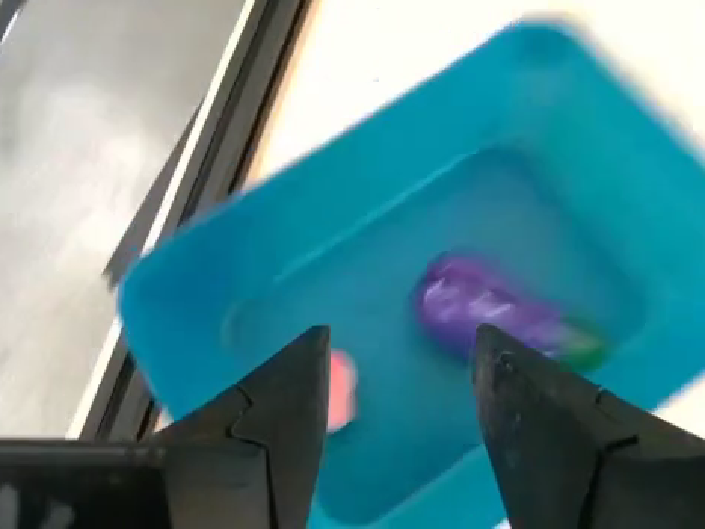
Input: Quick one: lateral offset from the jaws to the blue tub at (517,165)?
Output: right: 6.2 centimetres
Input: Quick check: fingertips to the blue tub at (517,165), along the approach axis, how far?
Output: 13.2 centimetres
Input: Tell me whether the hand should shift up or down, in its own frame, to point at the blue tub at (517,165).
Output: up
